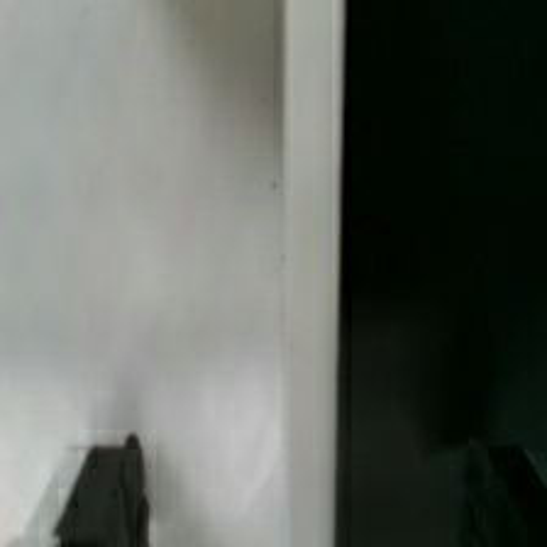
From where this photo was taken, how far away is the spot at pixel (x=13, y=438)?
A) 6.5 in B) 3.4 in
B)
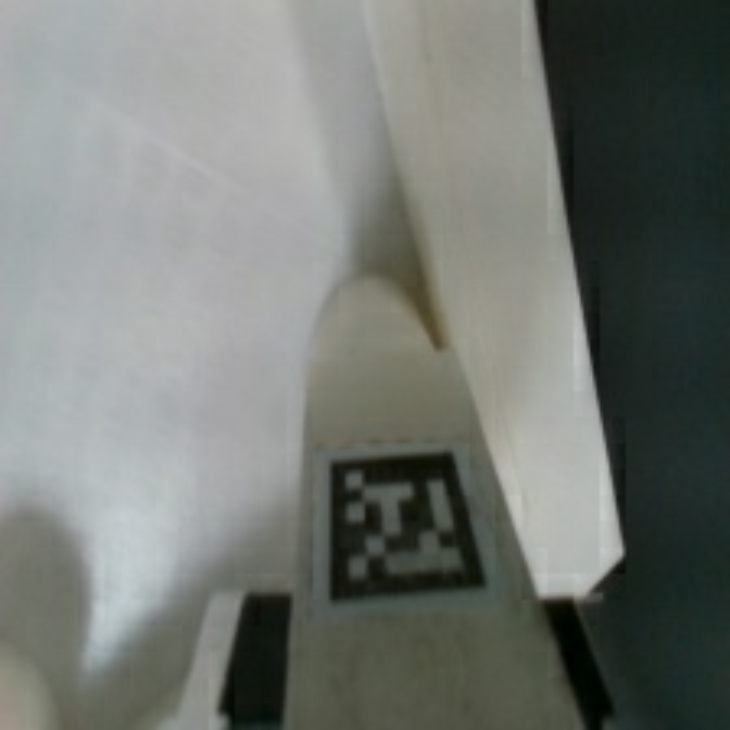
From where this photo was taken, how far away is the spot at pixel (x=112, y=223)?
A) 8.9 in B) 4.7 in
B)
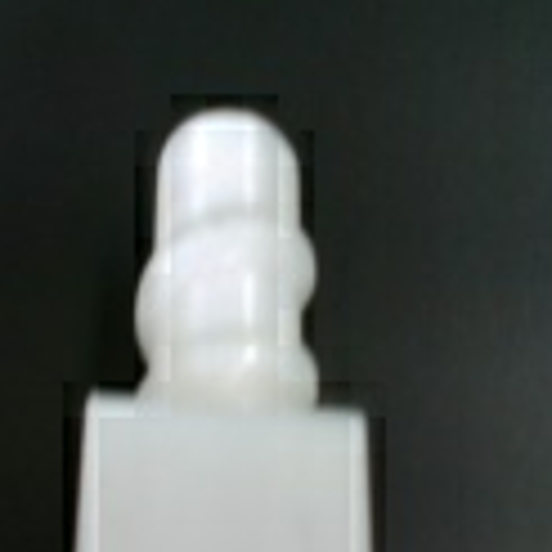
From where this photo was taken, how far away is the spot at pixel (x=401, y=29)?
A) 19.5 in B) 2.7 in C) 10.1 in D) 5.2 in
D)
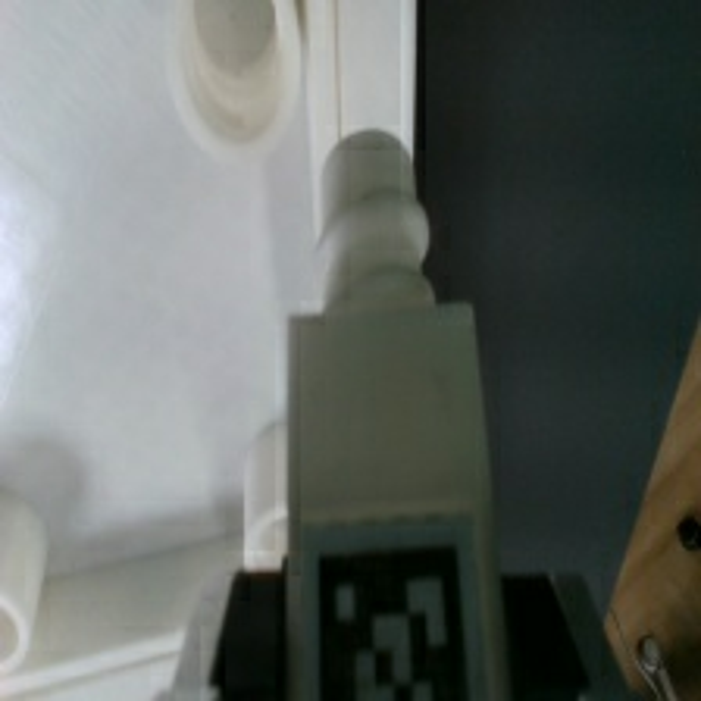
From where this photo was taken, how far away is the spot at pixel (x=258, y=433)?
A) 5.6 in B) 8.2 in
B)
